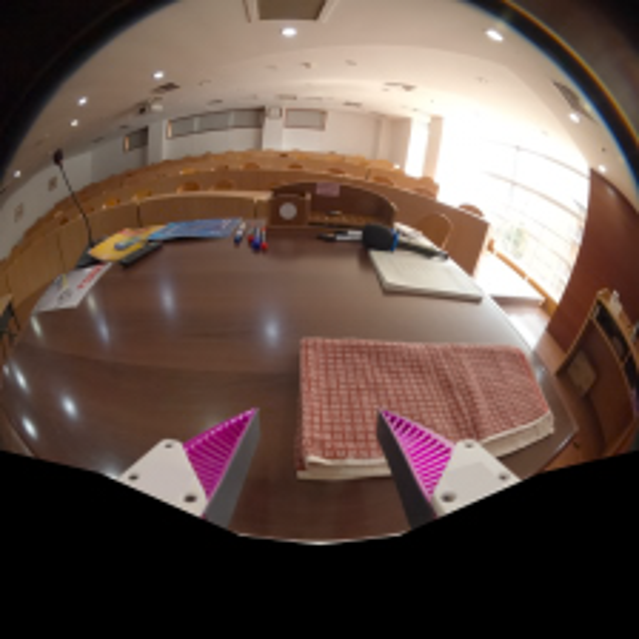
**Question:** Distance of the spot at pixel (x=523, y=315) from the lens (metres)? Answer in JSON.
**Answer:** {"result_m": 2.44}

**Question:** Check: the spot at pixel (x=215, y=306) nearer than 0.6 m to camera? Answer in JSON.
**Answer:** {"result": true}

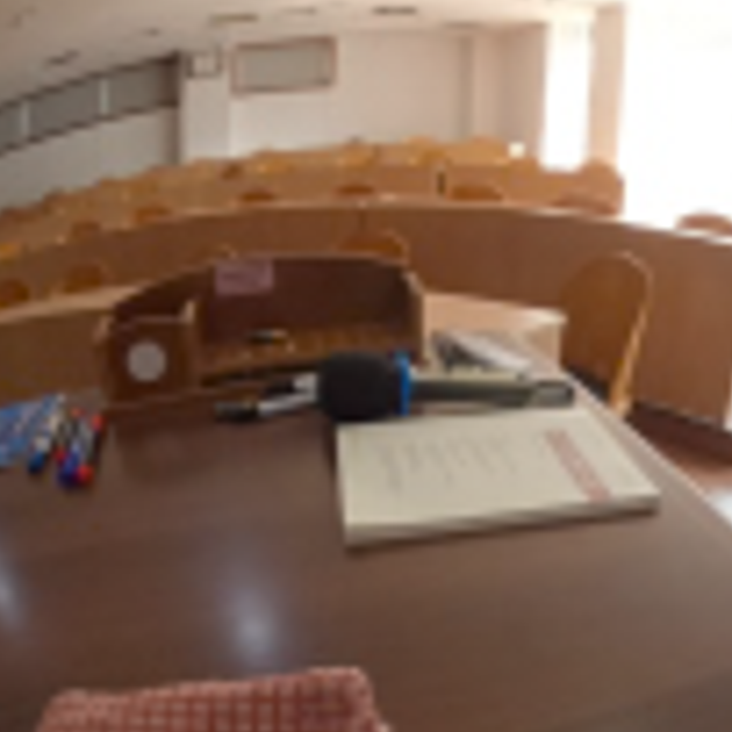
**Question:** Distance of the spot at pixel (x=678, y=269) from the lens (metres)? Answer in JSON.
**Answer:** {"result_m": 2.30}

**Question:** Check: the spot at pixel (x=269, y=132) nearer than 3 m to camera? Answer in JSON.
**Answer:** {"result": false}

